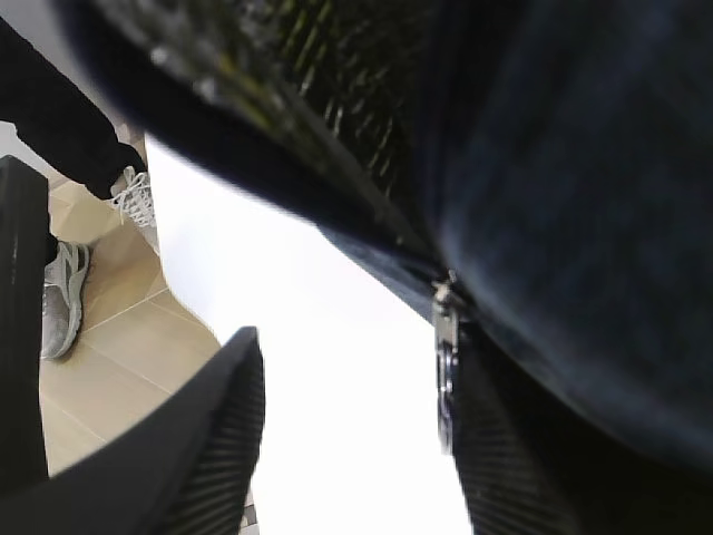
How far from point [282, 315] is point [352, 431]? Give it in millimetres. 57 mm
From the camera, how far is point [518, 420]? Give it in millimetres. 80 mm
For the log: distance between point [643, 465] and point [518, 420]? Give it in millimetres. 17 mm
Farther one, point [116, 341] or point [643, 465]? point [116, 341]
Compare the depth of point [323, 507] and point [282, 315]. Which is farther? point [282, 315]
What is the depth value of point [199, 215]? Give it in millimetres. 268 mm
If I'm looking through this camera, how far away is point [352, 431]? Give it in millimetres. 193 mm
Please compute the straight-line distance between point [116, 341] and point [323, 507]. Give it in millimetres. 1144 mm
